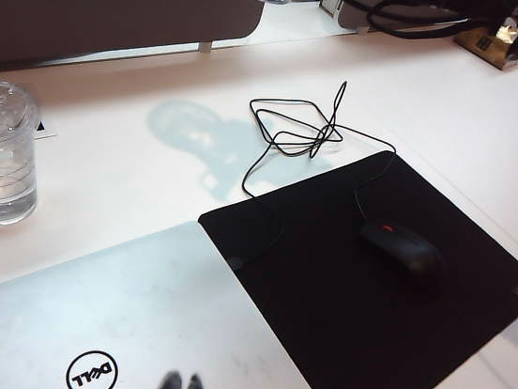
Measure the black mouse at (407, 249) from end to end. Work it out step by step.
Physical span ≈ 10.4 cm
Edge pixels: (372, 220), (442, 277)
Span in pixels = √((442 - 372)² + (277 - 220)²) = 90 px
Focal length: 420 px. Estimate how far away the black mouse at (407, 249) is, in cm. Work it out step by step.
Depth = focal length · physical span / span in pixels = 420 · 10.4 / 90 = 48.5 cm
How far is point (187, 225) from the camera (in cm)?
47.4
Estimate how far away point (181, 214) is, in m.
0.510
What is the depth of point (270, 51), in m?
0.823
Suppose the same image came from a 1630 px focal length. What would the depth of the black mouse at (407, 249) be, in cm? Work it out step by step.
Depth = focal length · physical span / span in pixels = 1630 · 10.4 / 90 = 188.4 cm
